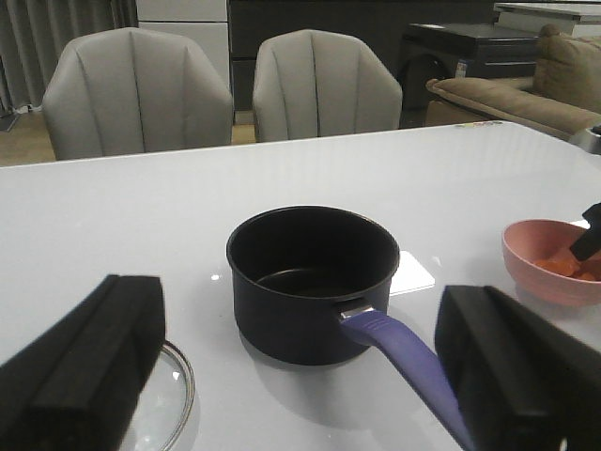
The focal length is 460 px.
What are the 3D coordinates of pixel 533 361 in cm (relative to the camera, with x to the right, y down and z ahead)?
(4.0, 2.7, 8.1)

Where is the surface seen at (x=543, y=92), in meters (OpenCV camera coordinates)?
(0.947, -0.439, 1.818)

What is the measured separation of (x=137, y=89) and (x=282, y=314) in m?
1.063

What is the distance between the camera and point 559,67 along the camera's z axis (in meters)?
1.752

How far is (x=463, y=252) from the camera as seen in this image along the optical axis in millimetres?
608

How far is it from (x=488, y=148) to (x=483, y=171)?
0.462ft

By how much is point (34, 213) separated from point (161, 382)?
399mm

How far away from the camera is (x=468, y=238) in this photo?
2.105 ft

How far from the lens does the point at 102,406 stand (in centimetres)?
7.5

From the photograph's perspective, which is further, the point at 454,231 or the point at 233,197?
the point at 233,197

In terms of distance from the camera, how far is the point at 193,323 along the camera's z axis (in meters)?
0.475

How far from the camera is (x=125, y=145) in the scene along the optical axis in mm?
1280

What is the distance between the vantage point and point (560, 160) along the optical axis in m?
0.929

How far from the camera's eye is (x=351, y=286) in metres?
0.520

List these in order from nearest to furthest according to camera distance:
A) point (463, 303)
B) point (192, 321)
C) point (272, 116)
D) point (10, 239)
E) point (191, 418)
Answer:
point (463, 303) → point (191, 418) → point (192, 321) → point (10, 239) → point (272, 116)

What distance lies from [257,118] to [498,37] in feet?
4.101

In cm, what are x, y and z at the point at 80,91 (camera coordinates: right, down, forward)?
(-55.6, -28.4, 116.8)

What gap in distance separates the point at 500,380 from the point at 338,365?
0.368 metres

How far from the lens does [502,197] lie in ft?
2.514

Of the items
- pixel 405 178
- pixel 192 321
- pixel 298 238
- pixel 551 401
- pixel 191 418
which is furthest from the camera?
pixel 405 178

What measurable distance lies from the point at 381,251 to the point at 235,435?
0.218 metres

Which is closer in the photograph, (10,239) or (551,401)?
(551,401)
